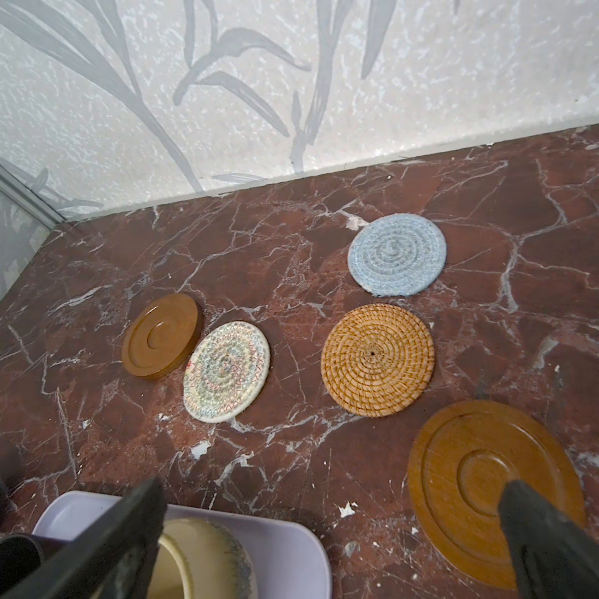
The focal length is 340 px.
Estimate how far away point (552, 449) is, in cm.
23.2
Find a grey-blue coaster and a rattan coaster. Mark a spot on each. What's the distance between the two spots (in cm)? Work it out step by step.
Grey-blue coaster: pixel (398, 250), depth: about 37.1 cm
Rattan coaster: pixel (378, 350), depth: about 31.9 cm
Gap in the image plane: about 10.0 cm
Depth gap = 37.1 - 31.9 = 5.2 cm
Total distance = sqrt(gap in the image plane^2 + depth gap^2) = sqrt(10.0^2 + 5.2^2) = 11.3 cm
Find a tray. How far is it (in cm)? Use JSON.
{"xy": [288, 554], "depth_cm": 25.8}
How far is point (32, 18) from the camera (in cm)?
44.3
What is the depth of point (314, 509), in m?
0.272
